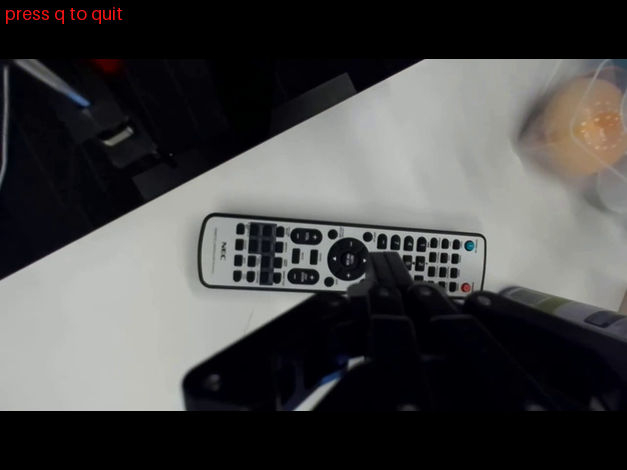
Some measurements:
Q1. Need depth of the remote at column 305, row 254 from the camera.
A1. approx. 25.5 centimeters

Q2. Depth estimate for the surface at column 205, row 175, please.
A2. approx. 26.0 centimeters

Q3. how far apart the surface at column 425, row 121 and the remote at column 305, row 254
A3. approx. 14.5 centimeters

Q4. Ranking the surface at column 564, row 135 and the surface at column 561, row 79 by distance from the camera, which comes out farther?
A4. the surface at column 561, row 79

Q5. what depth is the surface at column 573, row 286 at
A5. approx. 32.0 centimeters

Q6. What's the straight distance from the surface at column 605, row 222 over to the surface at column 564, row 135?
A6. approx. 11.4 centimeters

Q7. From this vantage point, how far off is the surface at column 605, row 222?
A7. approx. 32.2 centimeters

